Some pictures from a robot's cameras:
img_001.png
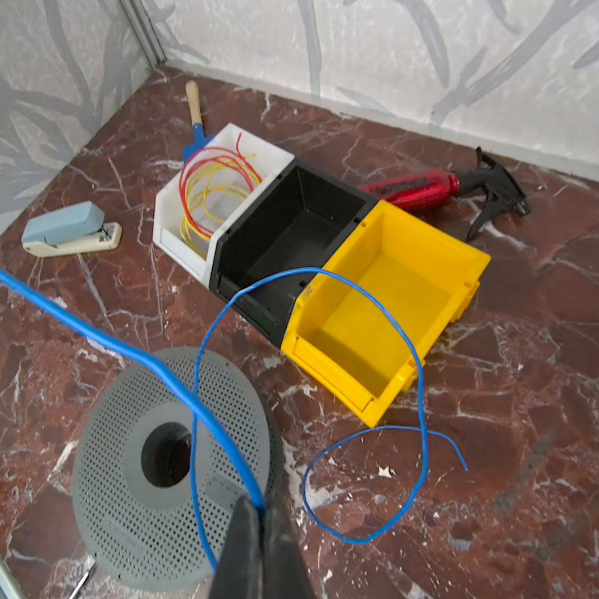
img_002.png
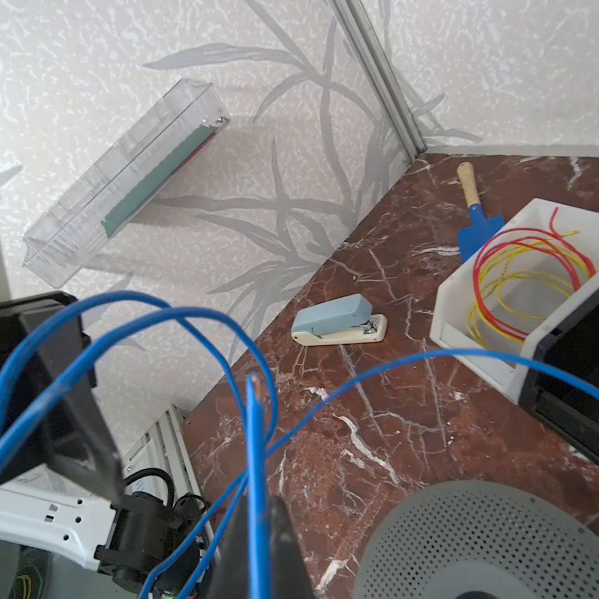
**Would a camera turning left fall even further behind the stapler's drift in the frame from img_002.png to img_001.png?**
No.

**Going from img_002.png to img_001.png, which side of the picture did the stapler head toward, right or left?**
Left.

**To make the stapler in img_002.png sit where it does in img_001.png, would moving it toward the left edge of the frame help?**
Yes.

